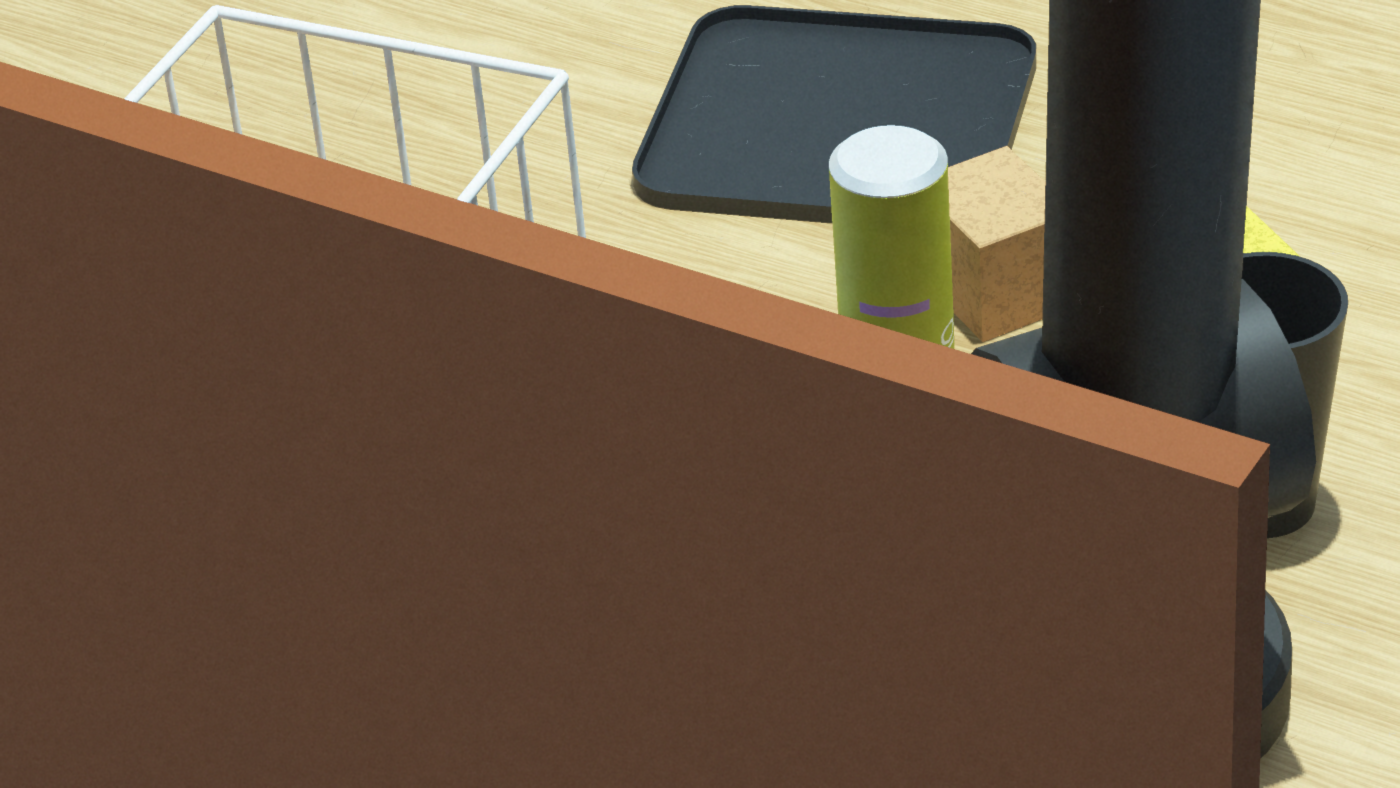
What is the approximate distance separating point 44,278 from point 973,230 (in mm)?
625

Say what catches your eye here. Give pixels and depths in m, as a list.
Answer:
- tray [815,91]: 1.913 m
- box [996,243]: 1.710 m

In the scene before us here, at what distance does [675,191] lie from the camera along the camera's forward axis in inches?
72.40

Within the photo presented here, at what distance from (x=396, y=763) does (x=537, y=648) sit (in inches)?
4.14

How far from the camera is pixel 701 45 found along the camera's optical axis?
1955 mm

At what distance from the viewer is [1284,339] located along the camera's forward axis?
1424 mm

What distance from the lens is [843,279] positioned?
5.457ft

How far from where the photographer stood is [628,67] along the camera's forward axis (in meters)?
1.949

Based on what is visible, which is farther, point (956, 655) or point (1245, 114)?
point (1245, 114)

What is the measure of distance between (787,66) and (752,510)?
88.3 centimetres

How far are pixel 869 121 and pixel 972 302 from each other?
7.28 inches

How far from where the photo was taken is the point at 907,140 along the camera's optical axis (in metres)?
1.643

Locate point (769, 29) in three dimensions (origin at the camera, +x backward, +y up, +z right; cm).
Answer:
(-196.2, 19.5, 3.7)

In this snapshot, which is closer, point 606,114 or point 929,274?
point 929,274

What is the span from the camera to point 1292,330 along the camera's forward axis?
1.607m

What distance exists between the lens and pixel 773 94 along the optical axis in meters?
1.913

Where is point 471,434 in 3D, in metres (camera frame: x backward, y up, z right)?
(-1.124, -0.012, -0.070)

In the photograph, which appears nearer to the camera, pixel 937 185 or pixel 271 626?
pixel 271 626
